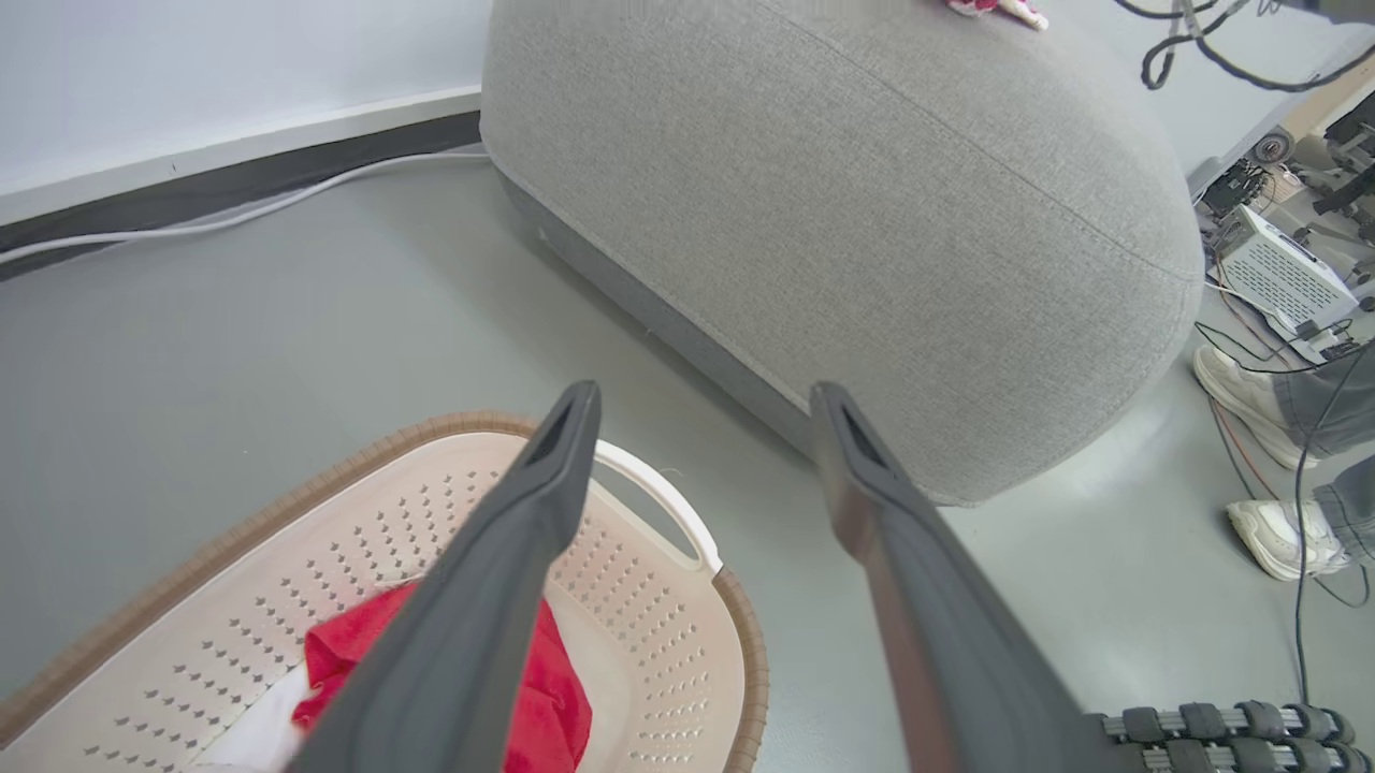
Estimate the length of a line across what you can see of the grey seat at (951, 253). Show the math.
Actual size ≈ 43.6 cm
Endpoints: (560, 253), (1202, 253)
Size in pixels = 1202 − 560 = 642 px
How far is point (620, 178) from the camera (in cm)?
36.8
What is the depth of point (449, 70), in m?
0.52
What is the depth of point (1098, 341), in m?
0.27
